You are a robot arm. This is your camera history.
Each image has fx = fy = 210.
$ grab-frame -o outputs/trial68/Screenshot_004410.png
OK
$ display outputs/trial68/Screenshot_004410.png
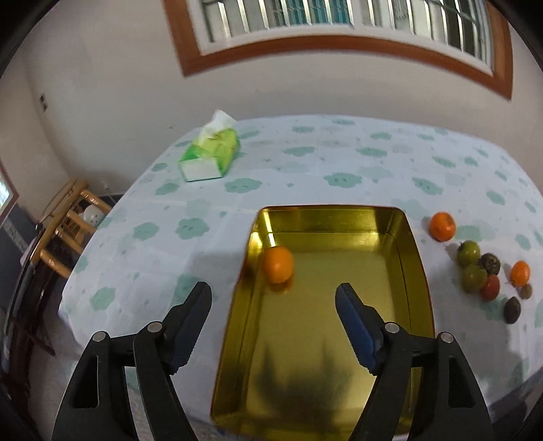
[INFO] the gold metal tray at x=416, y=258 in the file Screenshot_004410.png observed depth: 17.1 cm.
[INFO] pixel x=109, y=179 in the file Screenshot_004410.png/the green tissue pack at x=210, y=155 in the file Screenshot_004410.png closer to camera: The green tissue pack at x=210, y=155 in the file Screenshot_004410.png.
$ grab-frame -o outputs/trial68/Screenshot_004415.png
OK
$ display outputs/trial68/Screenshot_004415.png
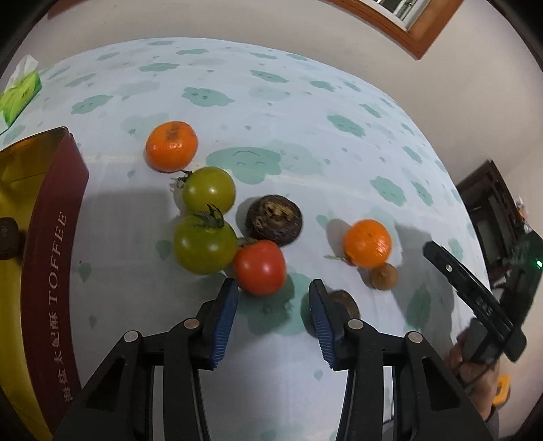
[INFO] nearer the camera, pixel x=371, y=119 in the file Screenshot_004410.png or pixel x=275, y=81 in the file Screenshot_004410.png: Pixel x=371, y=119 in the file Screenshot_004410.png.
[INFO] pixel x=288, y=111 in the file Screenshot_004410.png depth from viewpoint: 74.8 cm.
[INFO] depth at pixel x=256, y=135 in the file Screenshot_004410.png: 50.9 cm.
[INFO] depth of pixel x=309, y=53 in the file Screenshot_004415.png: 52.9 cm.
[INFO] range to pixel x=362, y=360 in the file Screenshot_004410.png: 6.9 cm.
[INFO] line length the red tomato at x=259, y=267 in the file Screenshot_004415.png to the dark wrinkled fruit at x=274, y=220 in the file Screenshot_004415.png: 3.4 cm.
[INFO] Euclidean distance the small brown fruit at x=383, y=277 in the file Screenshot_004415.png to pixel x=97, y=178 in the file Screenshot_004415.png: 24.8 cm.
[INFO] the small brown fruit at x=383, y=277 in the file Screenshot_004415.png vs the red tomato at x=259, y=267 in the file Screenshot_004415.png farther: The small brown fruit.
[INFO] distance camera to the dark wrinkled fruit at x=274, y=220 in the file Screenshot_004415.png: 13.2 cm.
